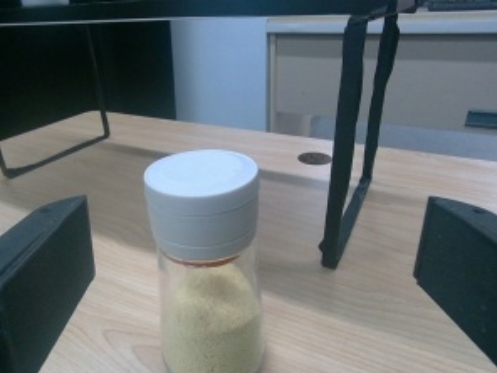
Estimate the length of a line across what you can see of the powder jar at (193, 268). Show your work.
Actual span ~ 6.1 cm
Edge pixels: (159, 270), (256, 267)
Apparent span = sqrt((256 - 159)**2 + (270 - 267)**2) = 97 px
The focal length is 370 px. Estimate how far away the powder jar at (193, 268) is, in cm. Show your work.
Depth = focal length * actual span / apparent span = 370 * 6.1 / 97 = 23.3 cm
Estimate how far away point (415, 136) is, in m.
1.755
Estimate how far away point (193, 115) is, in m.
2.055
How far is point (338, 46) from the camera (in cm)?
161.7
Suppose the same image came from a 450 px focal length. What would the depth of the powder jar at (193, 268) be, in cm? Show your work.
Depth = focal length * actual span / apparent span = 450 * 6.1 / 97 = 28.3 cm
